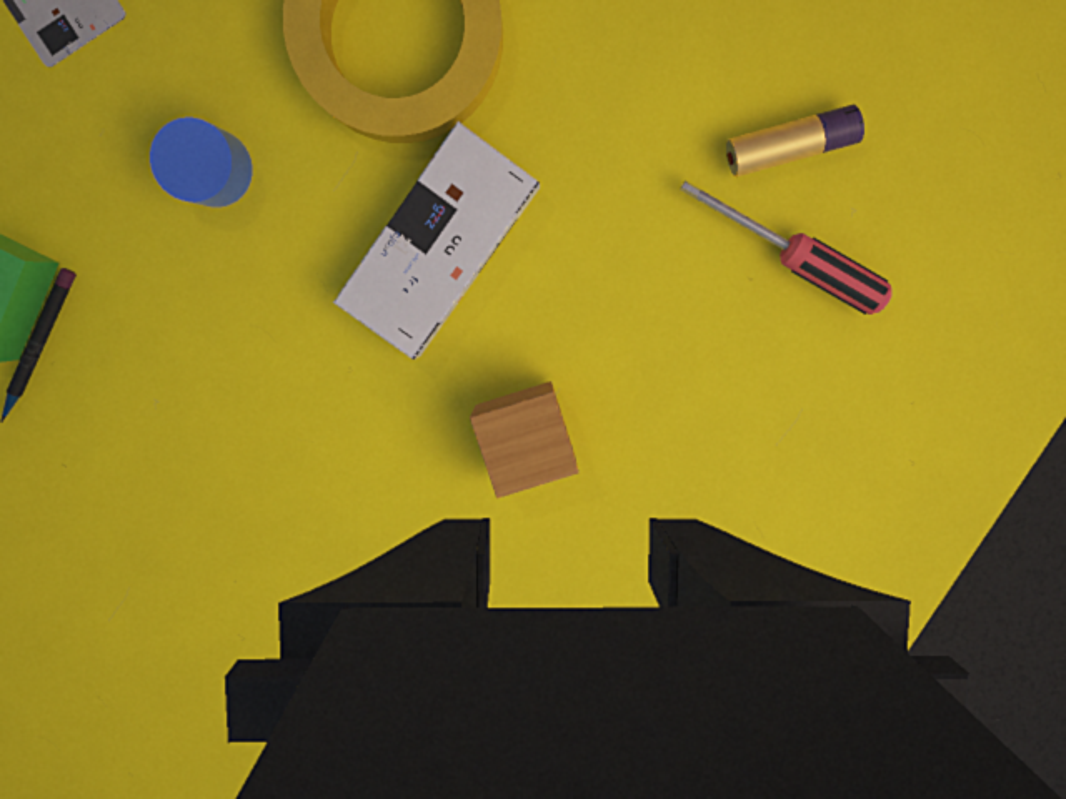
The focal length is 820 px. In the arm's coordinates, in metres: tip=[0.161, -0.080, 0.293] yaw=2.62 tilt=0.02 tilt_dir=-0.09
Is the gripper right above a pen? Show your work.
Pen: pixel (39, 338)
Spot straight below the gripper: (547, 375)
Gap right in the image ≈ -0.291 m
Gap up in the image ≈ 0.021 m
Image right, in the arm's axes = (cos(yaw), sin(yaw)) = (cos(2.62), sin(2.62)) = (-0.867, 0.498)
Image up, in the arm's axes = (-sin(yaw), cos(yaw)) = (-0.498, -0.867)
Move = gap right * image right + gap up * image up = -0.291 * (-0.867, 0.498) + 0.021 * (-0.498, -0.867) = (0.242, -0.163) m
Goal = tip + move = (0.161, -0.080) + (0.242, -0.163) = (0.403, -0.243) m
Distance to move = sqrt(0.242^2 + (-0.163)^2) = 0.292 m
Lined up (within 0.02 m)? 0.292 >= 0.02, so no
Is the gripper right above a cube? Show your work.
Cube: pixel (523, 440)
Spot straight below the gripper: (547, 375)
Gap right in the image ≈ -0.013 m
Gap up in the image ≈ -0.029 m
Image right, in the arm's axes = (cos(yaw), sin(yaw)) = (cos(2.62), sin(2.62)) = (-0.867, 0.498)
Image up, in the arm's axes = (-sin(yaw), cos(yaw)) = (-0.498, -0.867)
Move = gap right * image right + gap up * image up = -0.013 * (-0.867, 0.498) + (-0.029) * (-0.498, -0.867) = (0.026, 0.019) m
Goal = tip + move = (0.161, -0.080) + (0.026, 0.019) = (0.187, -0.061) m
Distance to move = sqrt(0.026^2 + 0.019^2) = 0.032 m
Lined up (within 0.02 m)? 0.032 >= 0.02, so no
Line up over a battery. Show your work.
Battery: pixel (795, 140)
Spot straight below the gripper: (547, 375)
Gap right in the image ≈ 0.132 m
Gap up in the image ≈ 0.130 m
Image right, in the arm's axes = (cos(yaw), sin(yaw)) = (cos(2.62), sin(2.62)) = (-0.867, 0.498)
Image up, in the arm's axes = (-sin(yaw), cos(yaw)) = (-0.498, -0.867)
Move = gap right * image right + gap up * image up = 0.132 * (-0.867, 0.498) + 0.130 * (-0.498, -0.867) = (-0.179, -0.047) m
Goal = tip + move = (0.161, -0.080) + (-0.179, -0.047) = (-0.018, -0.127) m
Distance to move = sqrt((-0.179)^2 + (-0.047)^2) = 0.185 m
Lined up to begin with (within 0.02 m)? 0.185 >= 0.02, so no
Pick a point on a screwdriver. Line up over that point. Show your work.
Screwdriver: pixel (813, 260)
Spot straight below the gripper: (547, 375)
Gap right in the image ≈ 0.145 m
Gap up in the image ≈ 0.067 m
Image right, in the arm's axes = (cos(yaw), sin(yaw)) = (cos(2.62), sin(2.62)) = (-0.867, 0.498)
Image up, in the arm's axes = (-sin(yaw), cos(yaw)) = (-0.498, -0.867)
Move = gap right * image right + gap up * image up = 0.145 * (-0.867, 0.498) + 0.067 * (-0.498, -0.867) = (-0.159, 0.014) m
Goal = tip + move = (0.161, -0.080) + (-0.159, 0.014) = (0.002, -0.066) m
Distance to move = sqrt((-0.159)^2 + 0.014^2) = 0.160 m
Lined up to begin with (within 0.02 m)? 0.160 >= 0.02, so no
